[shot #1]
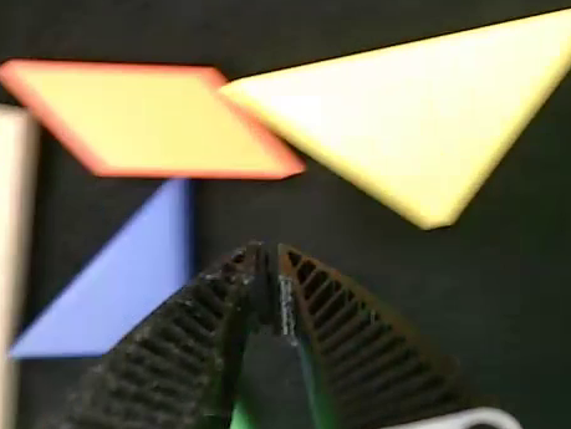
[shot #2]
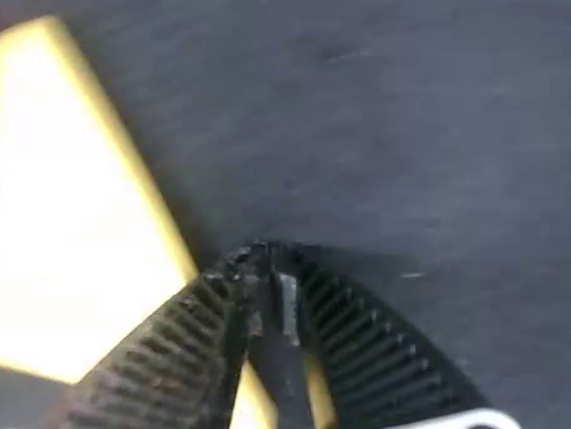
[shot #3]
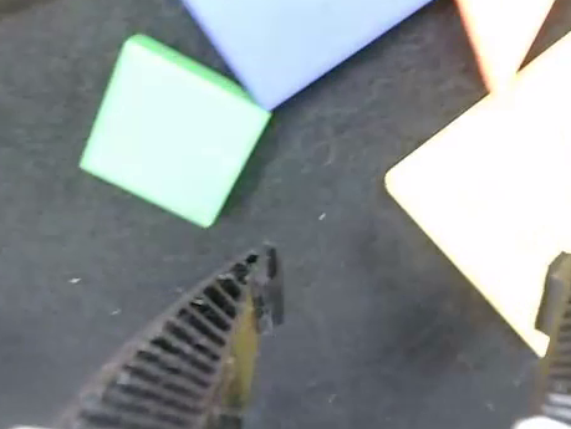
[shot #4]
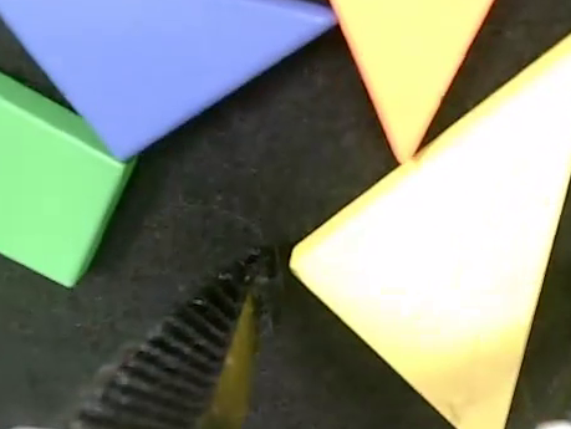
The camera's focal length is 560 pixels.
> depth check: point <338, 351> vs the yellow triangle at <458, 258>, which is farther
Point <338, 351>, I'd say.
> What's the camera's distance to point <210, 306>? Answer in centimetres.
10.8cm, roughly.
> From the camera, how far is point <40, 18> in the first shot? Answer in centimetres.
14.8cm, roughly.
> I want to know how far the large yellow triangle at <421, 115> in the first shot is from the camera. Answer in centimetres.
Around 15.4cm.
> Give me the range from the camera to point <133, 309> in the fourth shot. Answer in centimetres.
I'd estimate 14.2cm.
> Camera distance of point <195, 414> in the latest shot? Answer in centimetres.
Roughly 8.6cm.
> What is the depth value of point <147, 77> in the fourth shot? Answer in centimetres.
Approximately 10.3cm.
